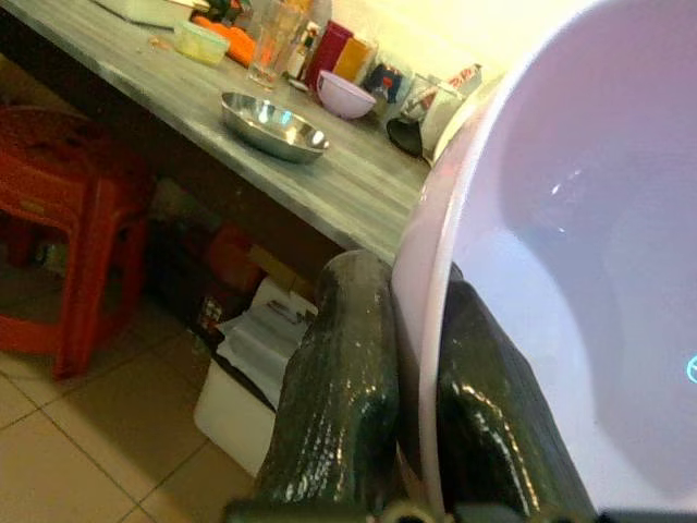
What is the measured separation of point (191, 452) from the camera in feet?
3.082

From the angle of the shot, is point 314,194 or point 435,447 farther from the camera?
point 314,194

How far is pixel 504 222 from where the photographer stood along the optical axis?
0.122 meters

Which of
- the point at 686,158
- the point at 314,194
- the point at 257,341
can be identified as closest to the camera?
the point at 686,158

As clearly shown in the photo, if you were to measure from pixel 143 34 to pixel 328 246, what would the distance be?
569mm

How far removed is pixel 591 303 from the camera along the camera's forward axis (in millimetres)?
135

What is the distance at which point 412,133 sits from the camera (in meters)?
0.983

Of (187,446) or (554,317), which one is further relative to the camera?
(187,446)

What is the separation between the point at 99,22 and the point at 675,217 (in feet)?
2.648

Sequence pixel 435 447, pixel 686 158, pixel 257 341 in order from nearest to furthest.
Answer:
pixel 435 447 → pixel 686 158 → pixel 257 341

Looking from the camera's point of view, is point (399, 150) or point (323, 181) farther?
point (399, 150)

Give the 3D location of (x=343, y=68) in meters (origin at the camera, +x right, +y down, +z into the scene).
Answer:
(-0.008, -0.436, 1.033)

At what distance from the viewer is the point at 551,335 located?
0.131 m

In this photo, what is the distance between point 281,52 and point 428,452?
84.9cm

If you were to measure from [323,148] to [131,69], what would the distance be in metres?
0.262

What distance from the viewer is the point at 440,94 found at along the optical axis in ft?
3.219

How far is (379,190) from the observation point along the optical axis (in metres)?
0.632

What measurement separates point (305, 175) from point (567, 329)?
43.3 cm

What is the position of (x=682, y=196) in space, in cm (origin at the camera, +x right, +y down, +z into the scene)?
(9.6, -1.6, 12.5)

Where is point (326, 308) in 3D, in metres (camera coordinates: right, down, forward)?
(-0.003, 0.009, 0.070)

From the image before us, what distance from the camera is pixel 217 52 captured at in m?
0.776

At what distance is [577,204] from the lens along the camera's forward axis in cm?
12.7

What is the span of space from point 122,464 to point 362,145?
0.777 meters
